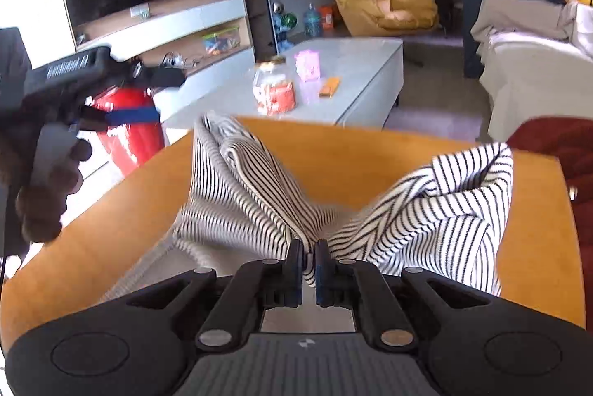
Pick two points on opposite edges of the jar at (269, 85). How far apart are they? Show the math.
Actual span ≈ 10.9 cm
Edges: (253, 88), (293, 82)
Span in the image = √((293 - 253)² + (88 - 82)²) = 40 px
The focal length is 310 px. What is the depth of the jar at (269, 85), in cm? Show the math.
Depth = focal length × actual span / span in the image = 310 × 10.9 / 40 = 84.5 cm
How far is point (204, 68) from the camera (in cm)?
235.5
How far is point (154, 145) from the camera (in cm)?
102.0
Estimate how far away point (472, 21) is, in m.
1.767
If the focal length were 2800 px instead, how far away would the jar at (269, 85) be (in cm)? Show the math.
Depth = focal length × actual span / span in the image = 2800 × 10.9 / 40 = 763.0 cm
